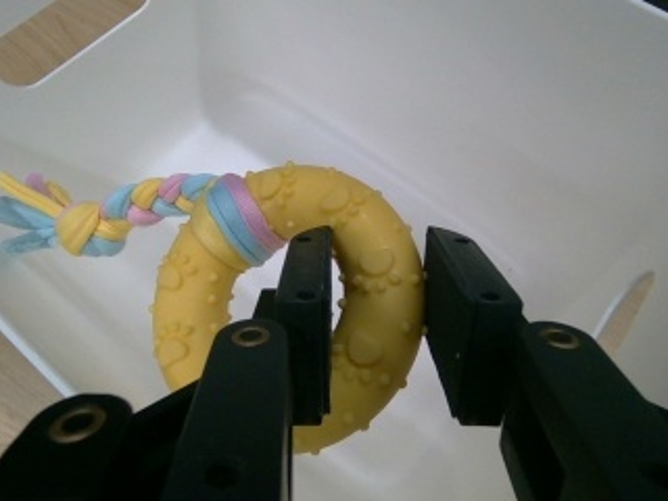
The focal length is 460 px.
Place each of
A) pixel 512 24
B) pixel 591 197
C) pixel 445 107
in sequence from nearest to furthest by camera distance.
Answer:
pixel 512 24, pixel 591 197, pixel 445 107

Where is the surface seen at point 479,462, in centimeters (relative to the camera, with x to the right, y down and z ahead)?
(7.1, 10.4, 22.1)

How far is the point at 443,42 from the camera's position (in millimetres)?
197

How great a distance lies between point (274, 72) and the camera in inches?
11.40

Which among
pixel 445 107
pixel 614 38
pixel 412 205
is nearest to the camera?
pixel 614 38

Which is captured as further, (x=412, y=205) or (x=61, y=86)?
(x=412, y=205)

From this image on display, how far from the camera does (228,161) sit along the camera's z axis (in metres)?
0.29

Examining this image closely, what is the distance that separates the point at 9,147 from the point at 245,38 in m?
0.14

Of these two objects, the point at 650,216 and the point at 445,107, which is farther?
the point at 445,107

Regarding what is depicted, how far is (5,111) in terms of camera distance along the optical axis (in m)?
0.21

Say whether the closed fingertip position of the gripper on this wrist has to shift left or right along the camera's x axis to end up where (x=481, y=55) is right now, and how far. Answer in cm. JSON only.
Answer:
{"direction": "right", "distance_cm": 5.1}

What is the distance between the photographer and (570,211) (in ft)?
0.69

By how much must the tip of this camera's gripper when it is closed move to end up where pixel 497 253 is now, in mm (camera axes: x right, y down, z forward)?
(83, -5, 147)

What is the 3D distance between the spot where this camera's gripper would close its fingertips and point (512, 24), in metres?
0.12

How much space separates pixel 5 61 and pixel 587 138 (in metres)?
0.39

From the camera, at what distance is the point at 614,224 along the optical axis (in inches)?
7.65

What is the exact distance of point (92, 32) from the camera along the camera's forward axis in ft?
1.13

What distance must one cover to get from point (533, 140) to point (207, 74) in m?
0.20

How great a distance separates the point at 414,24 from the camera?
200mm

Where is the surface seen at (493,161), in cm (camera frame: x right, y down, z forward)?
(8.1, -4.5, 22.7)

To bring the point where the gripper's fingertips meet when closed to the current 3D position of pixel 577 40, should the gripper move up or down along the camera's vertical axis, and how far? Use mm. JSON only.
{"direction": "up", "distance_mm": 81}

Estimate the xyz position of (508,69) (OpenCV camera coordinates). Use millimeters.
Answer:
(72, -75, 185)

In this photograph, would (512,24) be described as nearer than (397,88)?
Yes

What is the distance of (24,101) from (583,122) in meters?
0.24

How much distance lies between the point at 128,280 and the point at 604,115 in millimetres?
252

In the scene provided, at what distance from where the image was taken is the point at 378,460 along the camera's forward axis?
22.6 cm

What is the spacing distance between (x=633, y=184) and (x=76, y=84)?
0.841 ft
